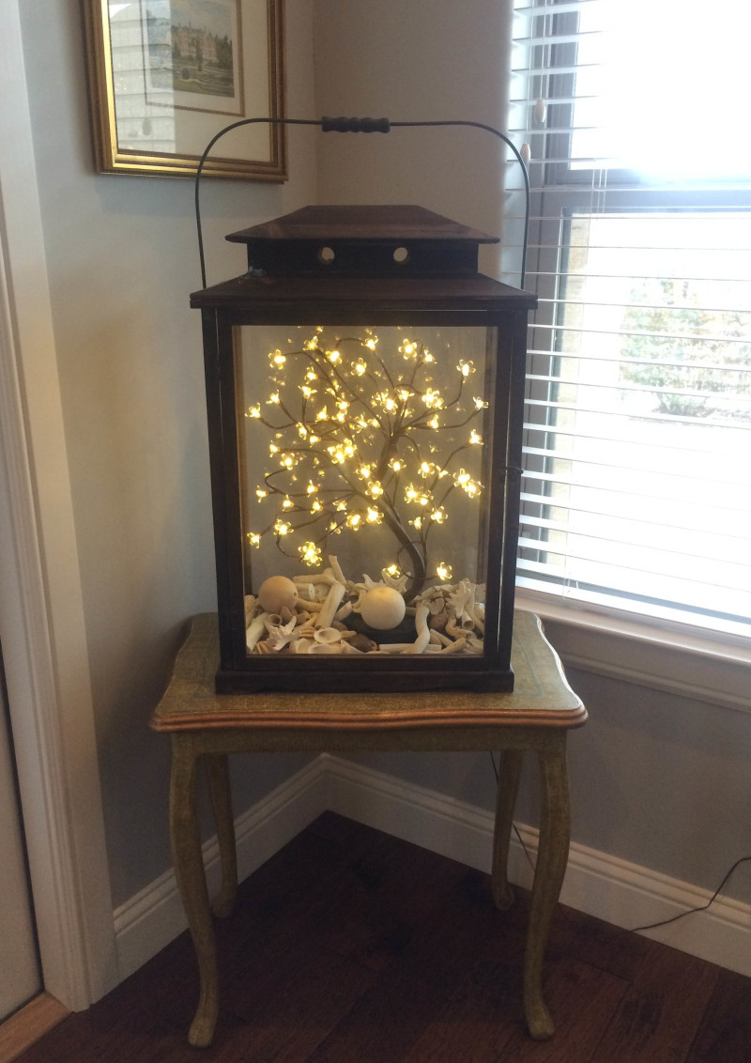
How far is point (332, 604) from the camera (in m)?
1.449
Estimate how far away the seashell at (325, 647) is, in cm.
141.8
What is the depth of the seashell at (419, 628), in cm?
141.9
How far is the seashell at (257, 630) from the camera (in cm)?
142.6
